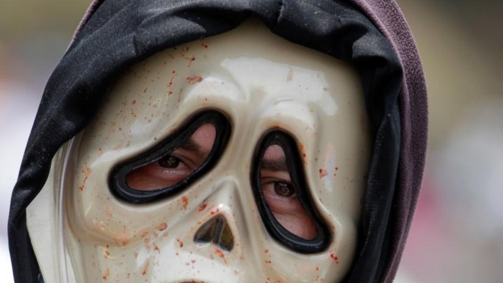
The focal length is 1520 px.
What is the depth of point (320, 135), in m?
0.81
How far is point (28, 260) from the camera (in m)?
0.82
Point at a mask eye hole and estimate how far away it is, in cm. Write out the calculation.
Position in the image: (172, 161)
Opposite edges: (115, 195), (228, 125)
Size in pixels = sqrt((228 - 115)**2 + (195 - 125)**2) = 133 px
Physical size ~ 7.1 cm
Distance from the camera = focal length * physical size / size in pixels = 1520 * 7.1 / 133 = 81.1 cm
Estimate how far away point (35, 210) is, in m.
0.83
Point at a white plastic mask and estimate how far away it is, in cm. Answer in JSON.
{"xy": [200, 242], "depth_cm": 80.7}
